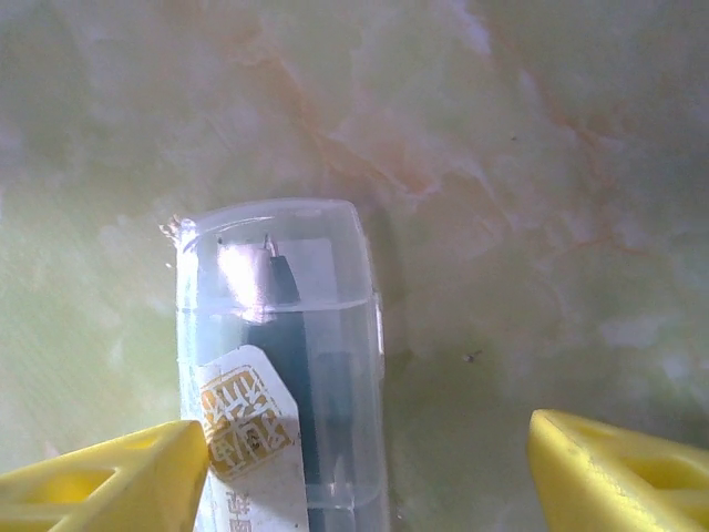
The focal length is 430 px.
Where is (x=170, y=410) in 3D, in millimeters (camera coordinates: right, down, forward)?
(-49, 38, 112)

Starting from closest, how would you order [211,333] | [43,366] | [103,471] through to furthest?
[103,471]
[211,333]
[43,366]

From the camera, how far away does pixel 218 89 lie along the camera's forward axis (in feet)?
0.34

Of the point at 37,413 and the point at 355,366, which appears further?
the point at 37,413

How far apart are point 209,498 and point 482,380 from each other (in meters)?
0.07

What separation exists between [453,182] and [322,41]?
45 millimetres

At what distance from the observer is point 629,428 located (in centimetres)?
10.5

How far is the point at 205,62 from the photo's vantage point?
102 mm

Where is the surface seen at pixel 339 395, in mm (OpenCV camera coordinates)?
(-4, 27, 91)

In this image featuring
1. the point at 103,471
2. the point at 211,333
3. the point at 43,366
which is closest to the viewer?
the point at 103,471

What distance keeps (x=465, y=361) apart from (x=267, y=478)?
5.3cm

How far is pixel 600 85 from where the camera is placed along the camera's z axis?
9.7 centimetres

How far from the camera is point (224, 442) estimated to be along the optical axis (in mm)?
93

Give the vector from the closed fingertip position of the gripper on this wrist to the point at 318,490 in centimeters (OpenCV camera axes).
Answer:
(-1.0, 1.1, -0.2)

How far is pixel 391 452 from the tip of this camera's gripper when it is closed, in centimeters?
2.1

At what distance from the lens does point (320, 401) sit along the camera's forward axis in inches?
3.56

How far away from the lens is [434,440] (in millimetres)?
109

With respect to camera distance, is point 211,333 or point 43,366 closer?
point 211,333

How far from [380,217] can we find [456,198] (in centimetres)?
1.8

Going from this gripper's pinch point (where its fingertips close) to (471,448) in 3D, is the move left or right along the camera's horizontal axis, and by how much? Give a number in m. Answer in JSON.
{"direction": "right", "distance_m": 0.027}

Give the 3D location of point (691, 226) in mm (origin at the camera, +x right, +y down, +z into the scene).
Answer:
(77, -9, 99)

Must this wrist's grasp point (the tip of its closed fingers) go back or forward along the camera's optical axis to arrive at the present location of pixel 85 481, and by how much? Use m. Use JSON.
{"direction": "back", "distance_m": 0.021}

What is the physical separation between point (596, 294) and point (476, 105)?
53mm

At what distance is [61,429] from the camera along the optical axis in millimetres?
115

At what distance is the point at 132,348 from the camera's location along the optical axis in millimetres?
111

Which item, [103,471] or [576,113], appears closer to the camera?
[103,471]

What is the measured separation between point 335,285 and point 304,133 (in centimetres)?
3.8
